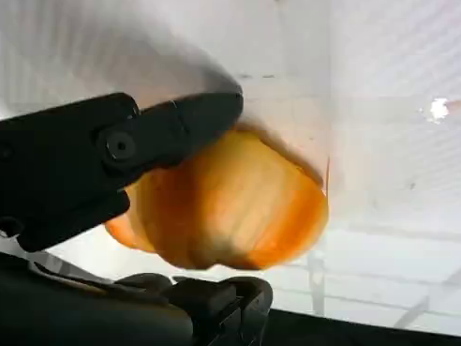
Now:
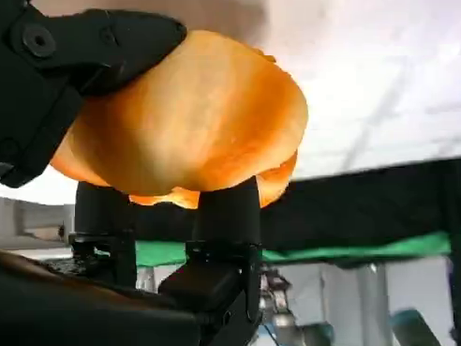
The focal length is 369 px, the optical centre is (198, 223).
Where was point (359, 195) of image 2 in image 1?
out of view
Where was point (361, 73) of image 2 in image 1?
[434, 241]
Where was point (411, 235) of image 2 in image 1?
out of view
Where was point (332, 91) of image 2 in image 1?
[400, 250]
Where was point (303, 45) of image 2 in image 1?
[379, 203]
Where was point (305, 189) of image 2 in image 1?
[351, 332]
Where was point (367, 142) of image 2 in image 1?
[428, 306]
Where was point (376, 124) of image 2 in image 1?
[442, 291]
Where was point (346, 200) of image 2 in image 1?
out of view
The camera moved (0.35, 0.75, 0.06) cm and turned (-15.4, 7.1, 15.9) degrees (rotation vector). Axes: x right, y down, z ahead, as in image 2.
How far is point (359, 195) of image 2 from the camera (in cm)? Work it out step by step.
Match in image 1: out of view, so can't triangulate
Depth ~ 74.6 cm
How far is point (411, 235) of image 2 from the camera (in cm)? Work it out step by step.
Match in image 1: out of view, so can't triangulate
Depth ~ 72.1 cm
